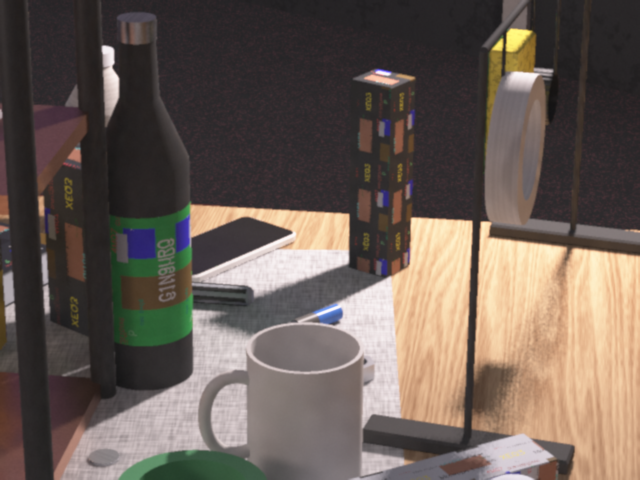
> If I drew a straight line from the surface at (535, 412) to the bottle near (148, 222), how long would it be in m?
0.34 m.
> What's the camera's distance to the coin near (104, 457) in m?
1.36 m.
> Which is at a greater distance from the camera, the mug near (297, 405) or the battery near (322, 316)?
The battery.
